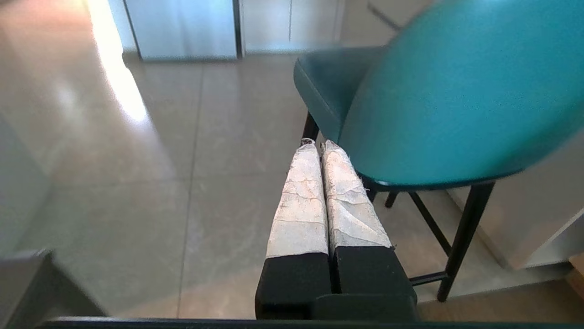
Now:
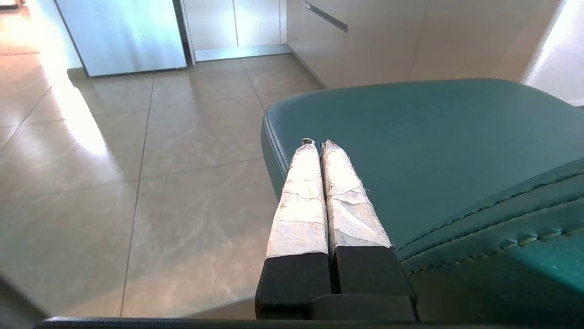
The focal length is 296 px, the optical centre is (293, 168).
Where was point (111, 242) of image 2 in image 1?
[167, 248]
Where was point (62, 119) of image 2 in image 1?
[116, 105]
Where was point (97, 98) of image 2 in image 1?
[149, 84]
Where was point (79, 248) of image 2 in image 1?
[137, 251]
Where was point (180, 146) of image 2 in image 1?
[234, 144]
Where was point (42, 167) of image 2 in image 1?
[99, 154]
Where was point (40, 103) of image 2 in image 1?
[96, 82]
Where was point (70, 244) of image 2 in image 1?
[129, 245]
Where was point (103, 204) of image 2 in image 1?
[159, 203]
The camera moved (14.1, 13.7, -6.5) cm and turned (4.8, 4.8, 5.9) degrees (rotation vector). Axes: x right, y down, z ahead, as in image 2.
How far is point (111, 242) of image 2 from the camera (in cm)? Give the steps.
Match in image 1: (167, 248)
Lens distortion: small
Corrected for the turn = (167, 248) rotated by (-4.8, -4.8, -5.9) degrees = (143, 294)
Disparity in y = 294 - 242 = 52 px
Pixels from centre = 294 - 168 = 126 px
Depth = (focal length · move down - pixels from centre · move ahead) / disparity = (296 · 13.7 - 126 · (-6.5)) / 52 = (4055.2 - (-819)) / 52 = 4874.2 / 52 = 93.7 cm
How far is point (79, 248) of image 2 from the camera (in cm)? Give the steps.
Match in image 1: (137, 251)
Lens distortion: small
Corrected for the turn = (137, 251) rotated by (-4.8, -4.8, -5.9) degrees = (110, 302)
Disparity in y = 302 - 248 = 54 px
Pixels from centre = 302 - 168 = 134 px
Depth = (focal length · move down - pixels from centre · move ahead) / disparity = (296 · 13.7 - 134 · (-6.5)) / 54 = (4055.2 - (-871)) / 54 = 4926.2 / 54 = 91.2 cm
